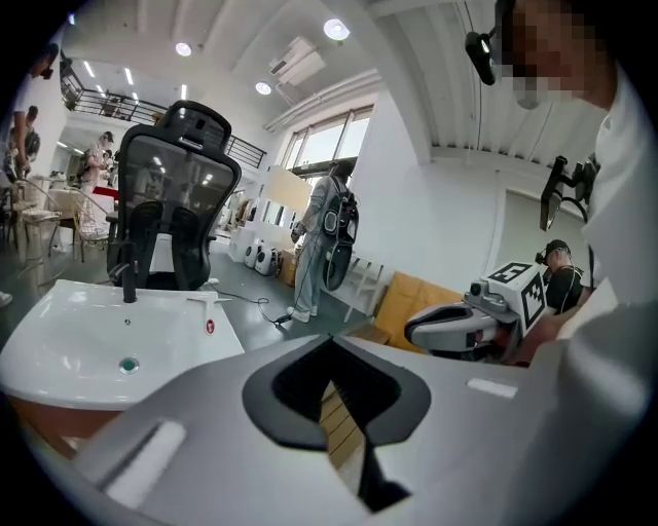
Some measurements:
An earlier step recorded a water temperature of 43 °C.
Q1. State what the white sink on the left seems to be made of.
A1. The sink seems to be made of glossy ceramic.

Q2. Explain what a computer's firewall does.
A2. A firewall monitors network traffic and blocks connections that its rules don't allow.

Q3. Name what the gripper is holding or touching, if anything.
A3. Nothing, it appears empty.

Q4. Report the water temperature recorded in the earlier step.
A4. The recorded water temperature was 43 °C.

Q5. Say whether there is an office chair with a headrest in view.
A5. Yes, there is one.

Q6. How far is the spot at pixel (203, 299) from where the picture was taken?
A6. 1.5 feet

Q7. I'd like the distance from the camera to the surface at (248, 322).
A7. 3.8 feet

